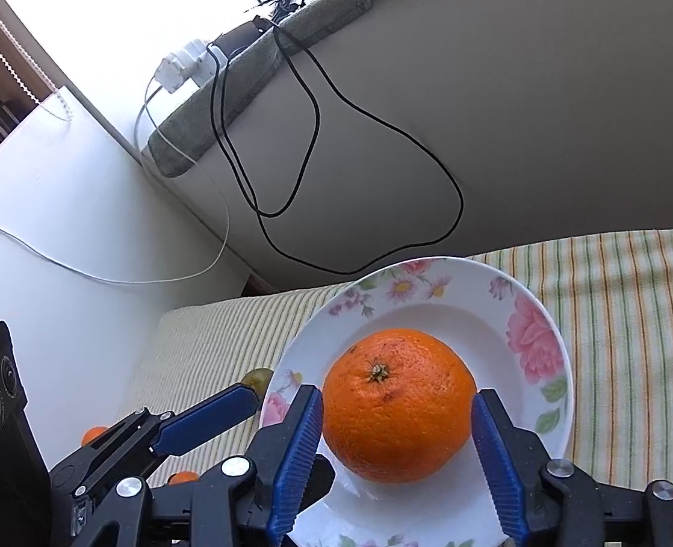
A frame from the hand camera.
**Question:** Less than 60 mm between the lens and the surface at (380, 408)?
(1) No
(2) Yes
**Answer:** 1

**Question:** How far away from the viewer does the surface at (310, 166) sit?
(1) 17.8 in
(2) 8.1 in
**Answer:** 1

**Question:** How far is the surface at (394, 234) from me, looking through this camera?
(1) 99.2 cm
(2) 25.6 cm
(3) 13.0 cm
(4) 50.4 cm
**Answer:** 4

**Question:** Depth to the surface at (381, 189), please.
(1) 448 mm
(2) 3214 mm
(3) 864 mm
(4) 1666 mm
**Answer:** 1

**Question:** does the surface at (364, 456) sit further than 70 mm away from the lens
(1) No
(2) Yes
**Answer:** 2

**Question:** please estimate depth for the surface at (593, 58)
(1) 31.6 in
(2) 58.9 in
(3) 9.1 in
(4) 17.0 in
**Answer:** 3

